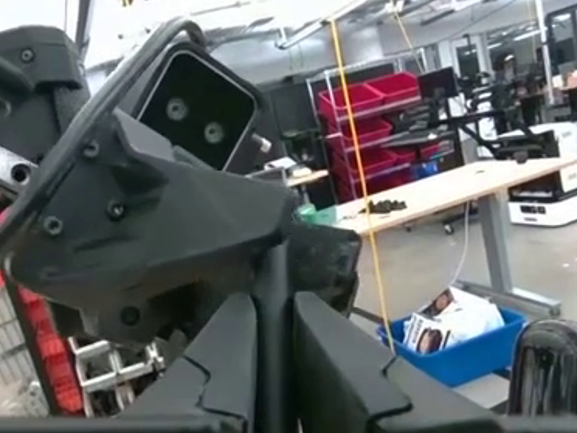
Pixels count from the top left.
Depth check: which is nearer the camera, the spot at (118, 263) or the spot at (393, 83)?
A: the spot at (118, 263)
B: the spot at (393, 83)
A: the spot at (118, 263)
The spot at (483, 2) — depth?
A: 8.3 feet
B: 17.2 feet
B: 17.2 feet
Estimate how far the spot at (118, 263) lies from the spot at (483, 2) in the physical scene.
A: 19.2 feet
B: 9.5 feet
A: 19.2 feet
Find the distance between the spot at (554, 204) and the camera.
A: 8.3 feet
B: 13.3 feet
B: 13.3 feet
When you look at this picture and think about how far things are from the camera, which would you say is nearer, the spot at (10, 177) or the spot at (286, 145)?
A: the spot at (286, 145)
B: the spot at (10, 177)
B: the spot at (10, 177)
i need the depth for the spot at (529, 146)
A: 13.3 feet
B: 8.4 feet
A: 13.3 feet
